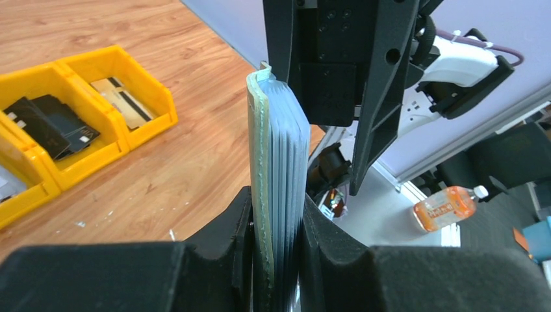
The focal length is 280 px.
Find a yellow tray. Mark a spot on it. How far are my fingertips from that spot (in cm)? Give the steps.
Where the fingertips would meet: at (279, 193), depth ≈ 14.9 cm
Yellow tray: at (104, 63), depth ≈ 53.6 cm
Ahead = object depth - fingertip depth = 53.6 - 14.9 = 38.7 cm
Right of the fingertips ≈ -34.0 cm
Down from the fingertips ≈ -20.3 cm
Straight-line distance = sqrt(ahead^2 + right^2 + down^2) = sqrt(38.7^2 + (-34.0)^2 + (-20.3)^2) = 55.4 cm
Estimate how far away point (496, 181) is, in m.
1.986
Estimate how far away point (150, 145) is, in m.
0.549
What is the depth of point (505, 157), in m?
2.169
